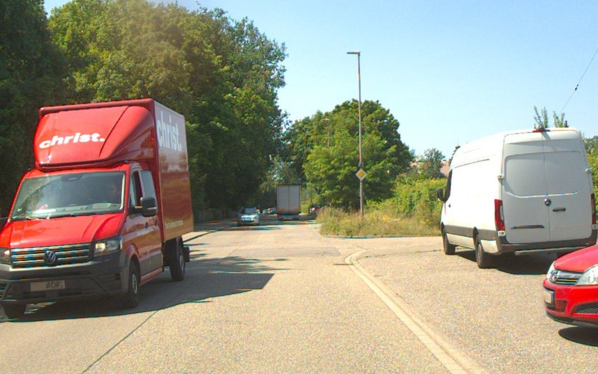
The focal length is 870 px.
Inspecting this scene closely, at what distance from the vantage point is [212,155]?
7761cm

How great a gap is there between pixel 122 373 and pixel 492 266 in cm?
1165

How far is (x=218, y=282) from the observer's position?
1673 cm

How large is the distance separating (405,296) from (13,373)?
7027mm

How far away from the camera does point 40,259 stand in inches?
505

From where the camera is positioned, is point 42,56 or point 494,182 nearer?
point 494,182

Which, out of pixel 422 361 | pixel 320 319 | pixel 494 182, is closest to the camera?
pixel 422 361

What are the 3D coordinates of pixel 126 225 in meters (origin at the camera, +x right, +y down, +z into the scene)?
(-2.65, 0.56, 13.39)

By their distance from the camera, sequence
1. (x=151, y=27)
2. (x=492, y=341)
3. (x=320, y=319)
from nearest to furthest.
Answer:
(x=492, y=341) < (x=320, y=319) < (x=151, y=27)

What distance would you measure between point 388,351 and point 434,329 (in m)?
1.52

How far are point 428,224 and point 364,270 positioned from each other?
19159mm

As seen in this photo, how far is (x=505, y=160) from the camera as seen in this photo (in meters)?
16.5

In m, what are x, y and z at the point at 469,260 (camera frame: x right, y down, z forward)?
(3.90, 1.60, 19.77)

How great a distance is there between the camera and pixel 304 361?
8.39 m

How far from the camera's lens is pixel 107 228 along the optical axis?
43.2 ft

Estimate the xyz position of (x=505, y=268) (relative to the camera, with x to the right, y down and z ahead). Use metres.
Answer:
(4.09, 1.54, 17.05)

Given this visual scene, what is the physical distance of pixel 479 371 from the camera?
7.82 metres

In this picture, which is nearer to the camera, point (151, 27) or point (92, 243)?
point (92, 243)

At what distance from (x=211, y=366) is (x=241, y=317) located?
11.4 feet

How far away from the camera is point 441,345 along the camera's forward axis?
9346mm

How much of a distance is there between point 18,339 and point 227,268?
9.78 meters

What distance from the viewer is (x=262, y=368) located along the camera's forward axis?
314 inches

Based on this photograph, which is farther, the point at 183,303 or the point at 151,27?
the point at 151,27
